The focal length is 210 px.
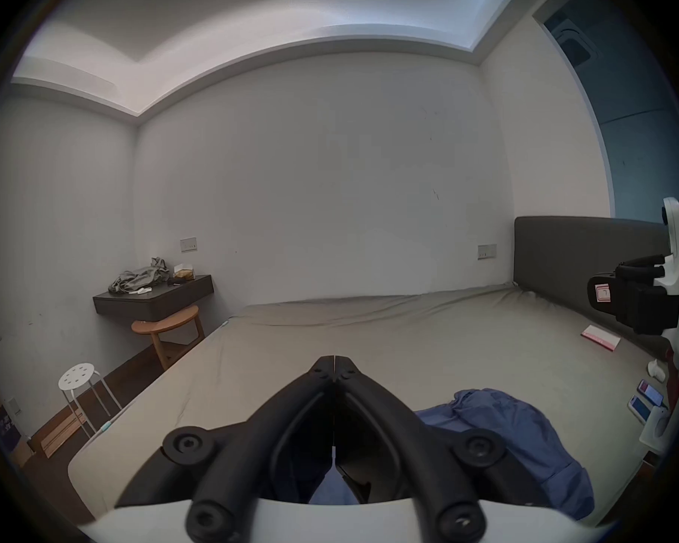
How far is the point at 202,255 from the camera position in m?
1.381

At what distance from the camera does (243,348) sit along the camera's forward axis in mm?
843

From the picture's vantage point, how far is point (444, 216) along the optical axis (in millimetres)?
1256

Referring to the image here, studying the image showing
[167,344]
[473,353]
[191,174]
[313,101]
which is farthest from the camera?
[167,344]

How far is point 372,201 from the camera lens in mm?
1258

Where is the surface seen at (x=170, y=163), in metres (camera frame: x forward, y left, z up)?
(1.233, 1.398, 0.890)

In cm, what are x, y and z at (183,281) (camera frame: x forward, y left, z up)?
(117.1, 103.7, -7.4)

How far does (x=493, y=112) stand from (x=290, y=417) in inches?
81.21

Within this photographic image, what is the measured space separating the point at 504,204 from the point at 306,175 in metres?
1.428

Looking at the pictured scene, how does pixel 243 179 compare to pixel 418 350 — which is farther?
pixel 243 179

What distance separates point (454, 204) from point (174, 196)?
209.3 centimetres

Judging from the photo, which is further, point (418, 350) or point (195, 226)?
point (195, 226)

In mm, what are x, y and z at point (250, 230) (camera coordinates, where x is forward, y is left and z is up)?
(1326, 597, 273)

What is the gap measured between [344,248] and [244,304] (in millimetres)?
832

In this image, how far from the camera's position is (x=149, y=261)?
1.399 m

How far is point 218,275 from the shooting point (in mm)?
1405

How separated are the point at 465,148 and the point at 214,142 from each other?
1814 mm

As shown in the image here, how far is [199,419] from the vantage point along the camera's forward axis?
0.422 m

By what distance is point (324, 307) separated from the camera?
1275mm

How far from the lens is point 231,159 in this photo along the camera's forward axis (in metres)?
1.228

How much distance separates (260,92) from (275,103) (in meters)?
0.187

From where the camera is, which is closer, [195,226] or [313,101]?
[313,101]

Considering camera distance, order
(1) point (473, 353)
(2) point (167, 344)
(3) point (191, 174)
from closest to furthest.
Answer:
(1) point (473, 353) < (3) point (191, 174) < (2) point (167, 344)
